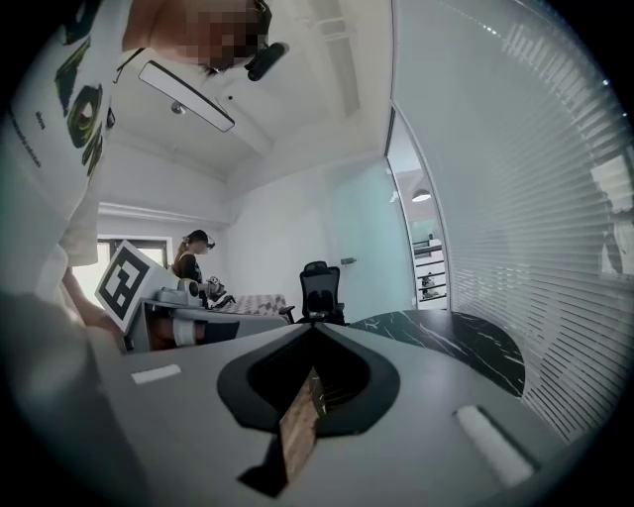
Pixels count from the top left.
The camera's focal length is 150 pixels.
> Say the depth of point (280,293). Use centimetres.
224.7 centimetres
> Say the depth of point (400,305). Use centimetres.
175.4 centimetres
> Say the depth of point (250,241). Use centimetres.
247.3 centimetres
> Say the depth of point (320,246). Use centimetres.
207.9 centimetres
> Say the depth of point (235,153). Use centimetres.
243.4 centimetres
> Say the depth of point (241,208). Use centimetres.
258.4 centimetres
